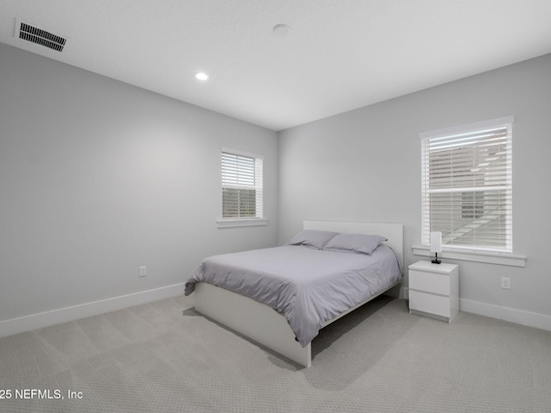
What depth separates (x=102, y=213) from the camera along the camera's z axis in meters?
3.15

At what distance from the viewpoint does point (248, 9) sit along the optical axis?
6.77ft

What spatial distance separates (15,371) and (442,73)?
4.57 metres

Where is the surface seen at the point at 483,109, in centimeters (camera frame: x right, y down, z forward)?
(224, -104, 289)

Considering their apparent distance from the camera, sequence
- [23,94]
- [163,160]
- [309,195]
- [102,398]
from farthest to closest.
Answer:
1. [309,195]
2. [163,160]
3. [23,94]
4. [102,398]

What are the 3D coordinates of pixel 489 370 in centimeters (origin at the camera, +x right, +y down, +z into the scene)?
(153, 117, 191)

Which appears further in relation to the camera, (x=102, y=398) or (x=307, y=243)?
(x=307, y=243)

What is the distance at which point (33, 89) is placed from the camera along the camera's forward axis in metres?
2.73

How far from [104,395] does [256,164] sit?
372cm

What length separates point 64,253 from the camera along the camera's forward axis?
2904mm

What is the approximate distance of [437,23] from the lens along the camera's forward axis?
2.16 m

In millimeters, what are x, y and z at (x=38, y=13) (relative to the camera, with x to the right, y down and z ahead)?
(-1805, -1477, 2180)

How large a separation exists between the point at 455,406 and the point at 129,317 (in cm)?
297

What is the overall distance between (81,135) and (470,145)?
13.9 feet

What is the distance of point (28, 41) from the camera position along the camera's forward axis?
2524mm

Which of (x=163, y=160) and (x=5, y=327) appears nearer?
(x=5, y=327)

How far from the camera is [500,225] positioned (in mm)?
2837

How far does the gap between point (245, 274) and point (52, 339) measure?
1.77m

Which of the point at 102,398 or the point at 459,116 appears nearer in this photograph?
the point at 102,398

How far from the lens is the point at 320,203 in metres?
4.52

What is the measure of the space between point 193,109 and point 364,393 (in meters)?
3.79

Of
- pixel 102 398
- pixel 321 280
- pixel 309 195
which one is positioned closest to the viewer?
pixel 102 398

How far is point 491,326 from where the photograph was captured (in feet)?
8.62
